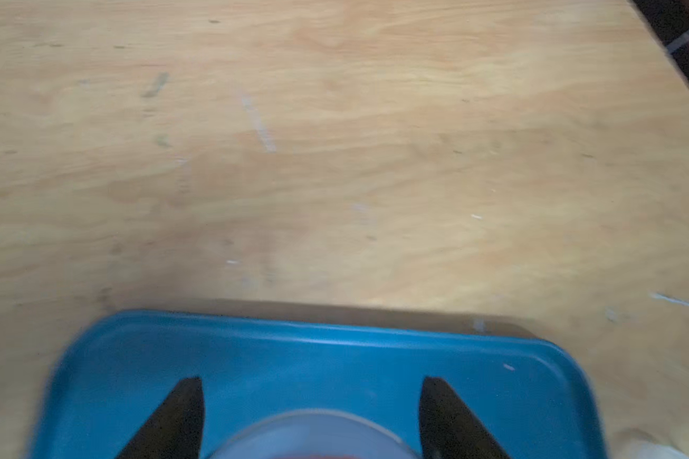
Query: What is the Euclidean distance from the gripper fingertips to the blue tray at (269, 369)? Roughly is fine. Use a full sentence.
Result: The distance separating the blue tray at (269, 369) from the fingertips is 11 centimetres.
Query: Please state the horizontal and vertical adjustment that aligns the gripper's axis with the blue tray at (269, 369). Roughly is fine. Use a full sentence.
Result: The sideways and vertical offset from the gripper's axis to the blue tray at (269, 369) is 2 centimetres left and 8 centimetres down.
